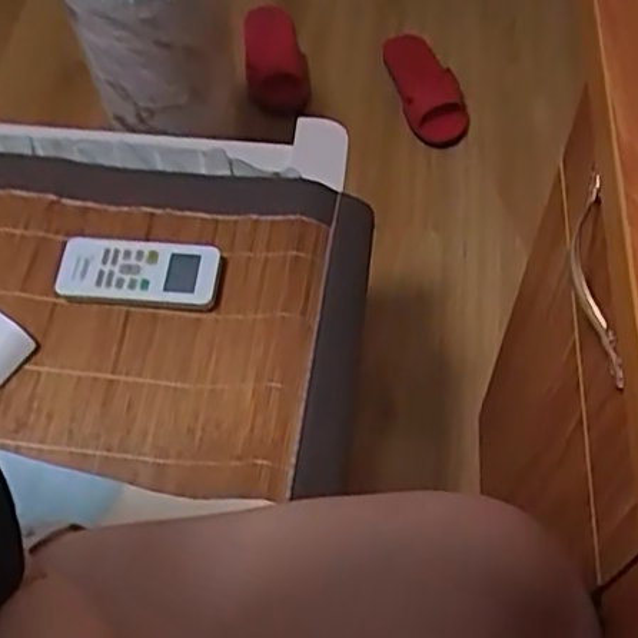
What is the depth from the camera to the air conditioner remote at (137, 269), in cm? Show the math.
Edge pixels: (59, 266), (220, 278)
Actual span across the line of sight ≈ 13.2 cm
Span in pixels = √((220 − 59)² + (278 − 266)²) = 161 px
Focal length ≈ 810 px
Depth = focal length × actual span ÷ span in pixels = 810 × 13.2 ÷ 161 = 66.4 cm
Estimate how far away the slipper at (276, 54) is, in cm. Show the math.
Edge pixels: (268, 5), (282, 115)
Actual span across the line of sight ≈ 17.9 cm
Span in pixels = √((282 − 268)² + (115 − 5)²) = 111 px
Depth = focal length × actual span ÷ span in pixels = 810 × 17.9 ÷ 111 = 130.6 cm
